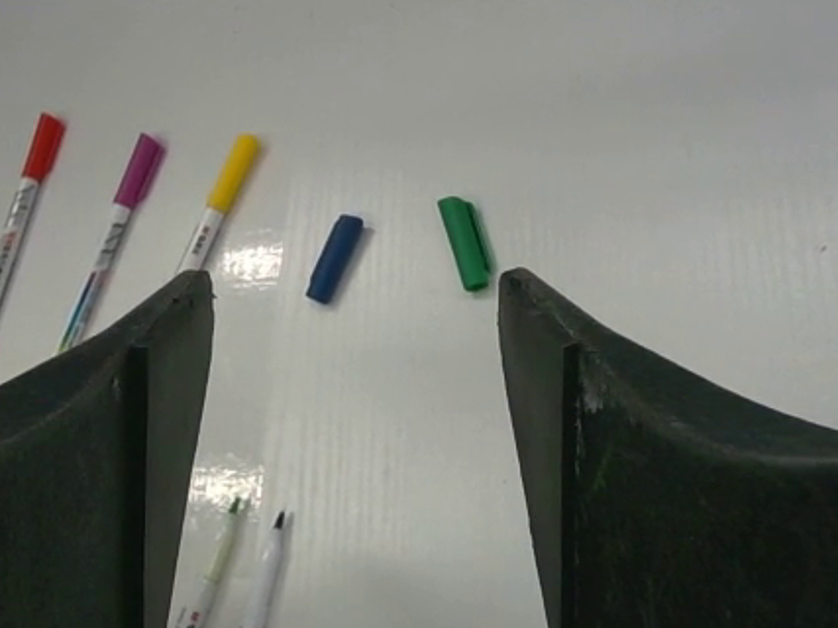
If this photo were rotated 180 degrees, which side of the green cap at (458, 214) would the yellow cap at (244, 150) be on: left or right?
right
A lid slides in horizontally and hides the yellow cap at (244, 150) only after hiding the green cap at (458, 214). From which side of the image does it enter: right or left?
right
